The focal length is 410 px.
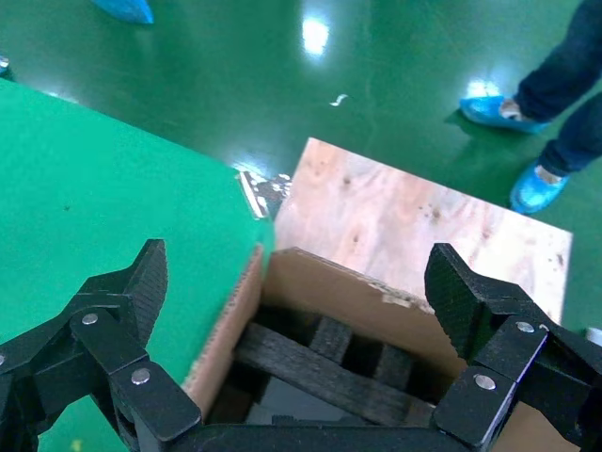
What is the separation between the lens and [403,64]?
1350 millimetres

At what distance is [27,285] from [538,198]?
117.1 cm

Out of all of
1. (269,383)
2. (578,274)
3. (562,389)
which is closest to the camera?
(562,389)

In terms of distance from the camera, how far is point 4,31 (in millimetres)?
1313

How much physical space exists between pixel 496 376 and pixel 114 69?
1.468 meters

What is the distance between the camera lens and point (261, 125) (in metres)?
1.254

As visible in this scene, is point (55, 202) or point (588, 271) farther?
point (588, 271)

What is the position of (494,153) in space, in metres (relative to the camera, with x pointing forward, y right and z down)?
(1.277, 0.580, -0.217)

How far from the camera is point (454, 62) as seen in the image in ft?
4.479

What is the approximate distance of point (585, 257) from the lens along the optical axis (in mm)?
1103

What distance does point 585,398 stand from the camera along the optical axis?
0.094 meters

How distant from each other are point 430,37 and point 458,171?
19.17 inches

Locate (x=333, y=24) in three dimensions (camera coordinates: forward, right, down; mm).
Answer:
(1380, 106, -669)

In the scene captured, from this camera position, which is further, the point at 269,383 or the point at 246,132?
the point at 246,132

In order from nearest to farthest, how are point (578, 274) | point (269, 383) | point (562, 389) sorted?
point (562, 389)
point (269, 383)
point (578, 274)

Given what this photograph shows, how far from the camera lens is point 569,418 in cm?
9.9

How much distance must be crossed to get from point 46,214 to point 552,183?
1166mm

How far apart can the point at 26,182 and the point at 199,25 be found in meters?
0.983

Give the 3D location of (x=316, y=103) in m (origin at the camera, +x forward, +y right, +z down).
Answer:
(1.288, 0.046, -0.382)

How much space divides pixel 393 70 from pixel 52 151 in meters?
1.075

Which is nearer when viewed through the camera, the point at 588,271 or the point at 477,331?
the point at 477,331

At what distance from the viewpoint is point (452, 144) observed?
4.186ft

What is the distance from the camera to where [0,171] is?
58.2 centimetres
